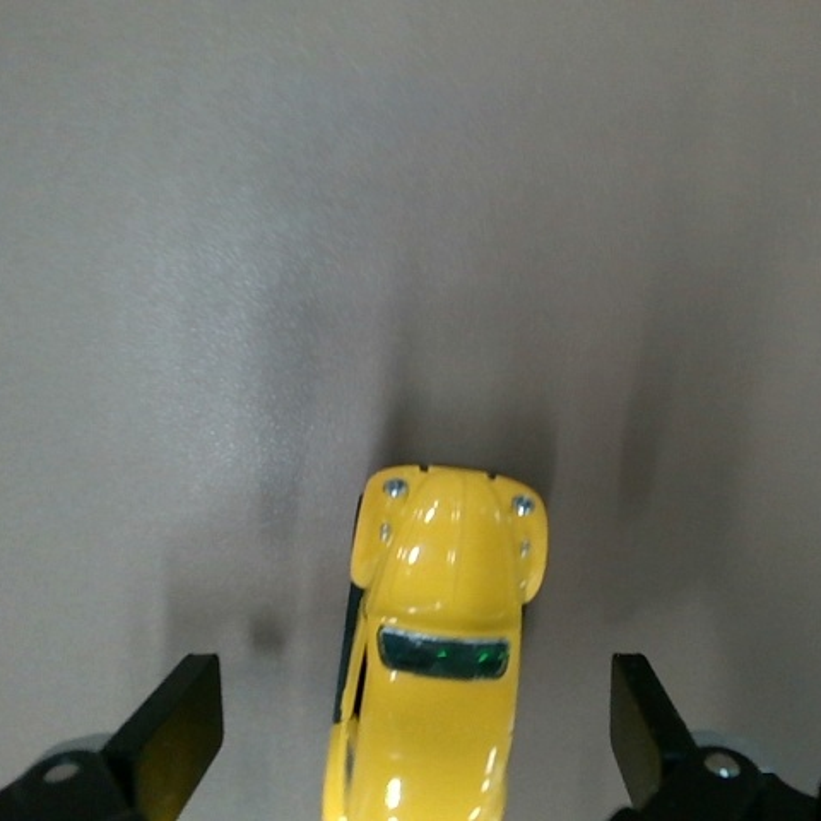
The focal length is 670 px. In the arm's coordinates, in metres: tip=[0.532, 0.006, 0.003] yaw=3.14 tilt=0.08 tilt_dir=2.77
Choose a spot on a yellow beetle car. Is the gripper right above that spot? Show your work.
Yellow beetle car: pixel (450, 539)
Going straight down, the gripper lands at: (417, 668)
Gap right in the picture ≈ 0.008 m
Gap up in the picture ≈ 0.036 m
Picture right, in the arm's axes = (cos(yaw), sin(yaw)) = (cos(3.14), sin(3.14)) = (-1.000, 0.002)
Picture up, in the arm's axes = (-sin(yaw), cos(yaw)) = (-0.002, -1.000)
Move = gap right * picture right + gap up * picture up = 0.008 * (-1.000, 0.002) + 0.036 * (-0.002, -1.000) = (-0.008, -0.036) m
Goal = tip + move = (0.532, 0.006) + (-0.008, -0.036) = (0.524, -0.030) m
Distance to move = sqrt((-0.008)^2 + (-0.036)^2) = 0.037 m
Lined up (within 0.02 m)? 0.037 >= 0.02, so no
